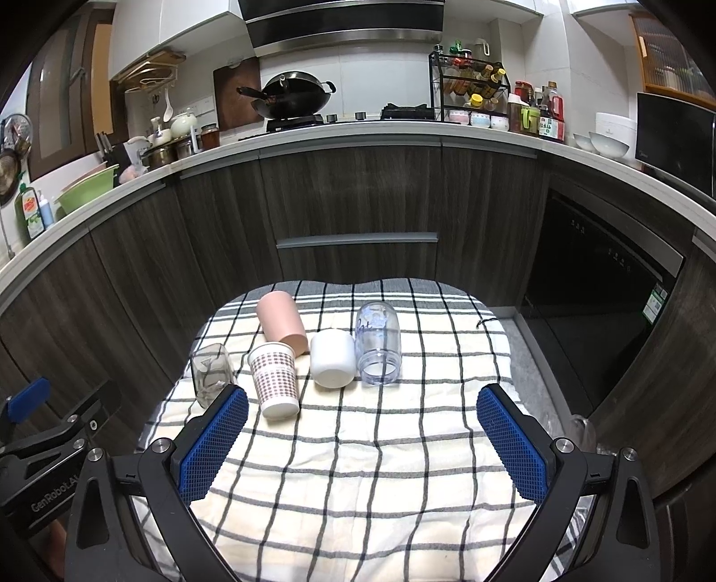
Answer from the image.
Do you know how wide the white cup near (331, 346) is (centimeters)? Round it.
6 centimetres
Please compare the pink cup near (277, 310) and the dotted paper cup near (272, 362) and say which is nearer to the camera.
The dotted paper cup
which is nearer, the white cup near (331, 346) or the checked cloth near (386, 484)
The checked cloth
